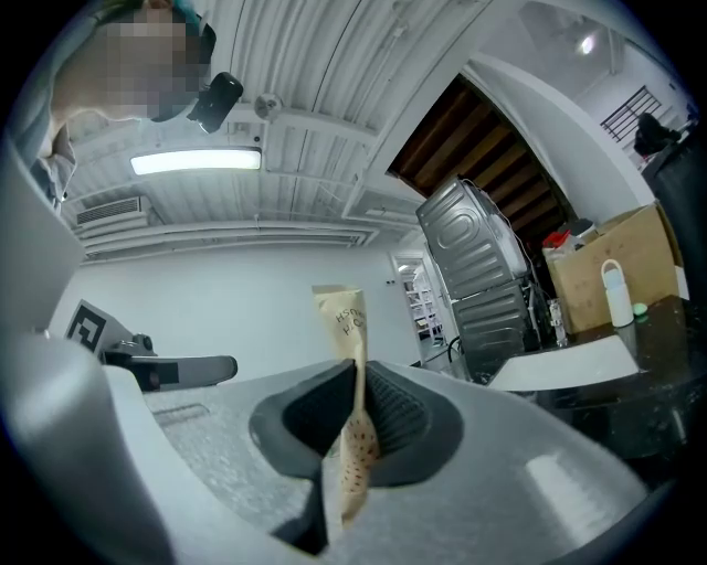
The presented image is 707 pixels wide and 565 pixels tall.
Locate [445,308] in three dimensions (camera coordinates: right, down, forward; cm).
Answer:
(156.5, 55.0, 270.0)

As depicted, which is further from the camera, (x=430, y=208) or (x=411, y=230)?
(x=411, y=230)

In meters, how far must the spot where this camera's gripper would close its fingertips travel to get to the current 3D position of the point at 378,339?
2.50

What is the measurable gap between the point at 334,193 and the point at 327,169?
15.49 inches

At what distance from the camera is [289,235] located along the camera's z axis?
7.283 ft

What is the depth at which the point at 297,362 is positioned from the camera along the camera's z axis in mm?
1862

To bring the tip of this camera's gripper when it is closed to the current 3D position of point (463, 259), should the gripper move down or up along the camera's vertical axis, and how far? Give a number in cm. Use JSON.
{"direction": "up", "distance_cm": 17.5}

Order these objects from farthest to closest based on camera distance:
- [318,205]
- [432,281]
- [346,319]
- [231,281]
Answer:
[432,281] → [318,205] → [231,281] → [346,319]

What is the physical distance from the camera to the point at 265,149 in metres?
1.13

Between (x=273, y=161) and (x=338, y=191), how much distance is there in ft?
2.99

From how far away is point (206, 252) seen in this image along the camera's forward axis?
1.81 m

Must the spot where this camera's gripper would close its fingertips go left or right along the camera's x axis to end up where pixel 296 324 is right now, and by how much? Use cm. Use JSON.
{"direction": "left", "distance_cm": 76.8}

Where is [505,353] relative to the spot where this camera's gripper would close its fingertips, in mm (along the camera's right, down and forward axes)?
(747, 329, 514)

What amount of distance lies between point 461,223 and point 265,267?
2.28 metres

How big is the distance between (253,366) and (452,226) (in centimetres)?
245.1

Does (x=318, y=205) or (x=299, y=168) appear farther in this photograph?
(x=318, y=205)

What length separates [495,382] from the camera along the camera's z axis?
407 mm

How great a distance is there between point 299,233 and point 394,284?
1.82m

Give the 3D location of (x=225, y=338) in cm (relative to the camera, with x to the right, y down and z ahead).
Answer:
(-155.4, 72.6, 161.3)

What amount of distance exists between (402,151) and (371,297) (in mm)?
2074

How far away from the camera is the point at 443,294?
262.9 cm

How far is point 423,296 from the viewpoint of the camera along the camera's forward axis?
609.9 cm

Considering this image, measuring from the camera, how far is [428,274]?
136.66 inches

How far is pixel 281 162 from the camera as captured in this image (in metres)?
1.49

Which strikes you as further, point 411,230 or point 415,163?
point 411,230

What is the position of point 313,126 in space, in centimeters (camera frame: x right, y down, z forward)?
(-36.3, -126.1, 108.1)

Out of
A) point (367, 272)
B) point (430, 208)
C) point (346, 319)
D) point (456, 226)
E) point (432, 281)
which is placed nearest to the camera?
point (346, 319)
